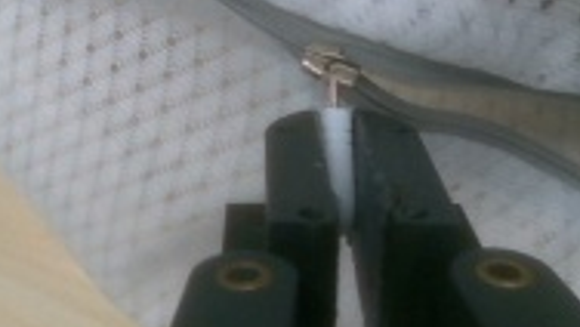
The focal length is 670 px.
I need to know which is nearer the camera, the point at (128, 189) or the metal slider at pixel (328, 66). metal slider at pixel (328, 66)
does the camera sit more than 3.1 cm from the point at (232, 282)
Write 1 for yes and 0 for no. 1
